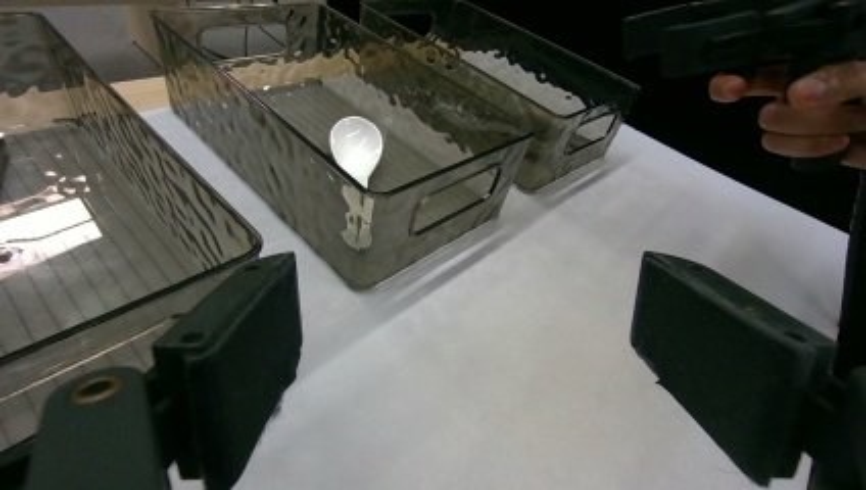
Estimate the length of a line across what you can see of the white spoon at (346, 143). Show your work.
Actual size: about 4.4 cm
Edge pixels: (328, 135), (378, 159)
Size in the image = sqrt((378 - 328)^2 + (159 - 135)^2) = 55 px
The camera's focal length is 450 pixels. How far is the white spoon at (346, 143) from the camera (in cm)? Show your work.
Distance from the camera = focal length * actual size / size in the image = 450 * 4.4 / 55 = 36.0 cm
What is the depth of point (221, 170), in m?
0.326
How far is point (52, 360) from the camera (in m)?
0.137
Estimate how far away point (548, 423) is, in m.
0.233
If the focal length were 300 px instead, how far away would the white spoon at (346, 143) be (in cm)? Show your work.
Distance from the camera = focal length * actual size / size in the image = 300 * 4.4 / 55 = 24.0 cm
